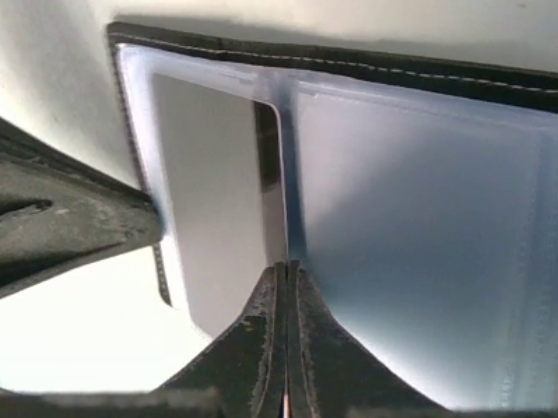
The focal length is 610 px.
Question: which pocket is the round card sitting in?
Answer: the card isn't round, it's a rectangular one in the left pocket.

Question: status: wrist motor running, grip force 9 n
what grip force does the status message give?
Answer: 9 n

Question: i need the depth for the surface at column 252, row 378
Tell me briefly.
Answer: About 8.0 centimeters from the camera.

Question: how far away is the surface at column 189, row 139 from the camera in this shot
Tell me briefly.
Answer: About 17.1 centimeters from the camera.

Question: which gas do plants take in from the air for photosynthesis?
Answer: carbon dioxide

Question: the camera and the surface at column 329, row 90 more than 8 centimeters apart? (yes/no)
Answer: yes

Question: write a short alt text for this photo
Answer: a dark gripper over a clear plastic pocket holder with a grey card tucked inside.

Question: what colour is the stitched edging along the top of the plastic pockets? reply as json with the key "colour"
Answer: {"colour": "black"}

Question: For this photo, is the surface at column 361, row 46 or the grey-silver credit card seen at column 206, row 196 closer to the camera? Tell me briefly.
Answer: The surface at column 361, row 46.

